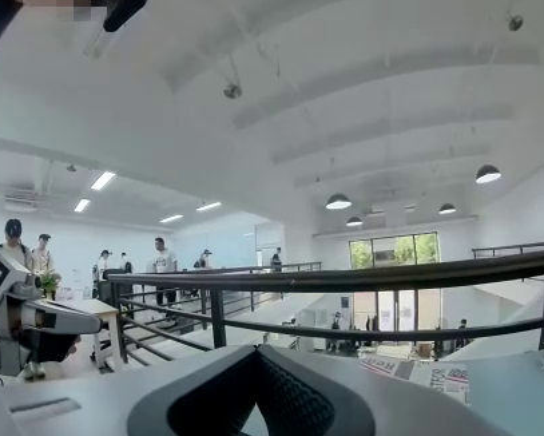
Camera distance of point <294, 157> (m)? Round it.

4.4

Which is farther away in this picture, point <380, 249> or point <178, 177>?

point <380, 249>

Please determine whether point <223, 325> is closer to the camera than point <242, 117>.

yes

Estimate how far from the lens point <406, 139> is. Measure in m. Round it.

3.7

Estimate how far from the lens point <415, 225> is. Measure in m. Round it.

5.3

Can you measure point <223, 325> to point <294, 157> (m)? Round it.

4.1

